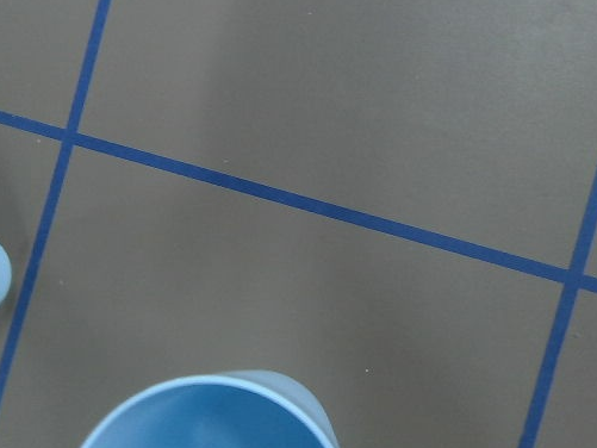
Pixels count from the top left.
What's the camera's distance to the spot at pixel (509, 167), in millimetres? Digits only.
391
Estimate the distance between the camera and the spot at pixel (377, 240). Report lengths in millimetres. Digits only.
404
distance from camera to the spot at pixel (145, 238), in millimetres? Digits only.
429
So how far away from us is the spot at pixel (515, 410) in this picture, in millimetres? Digits only.
391
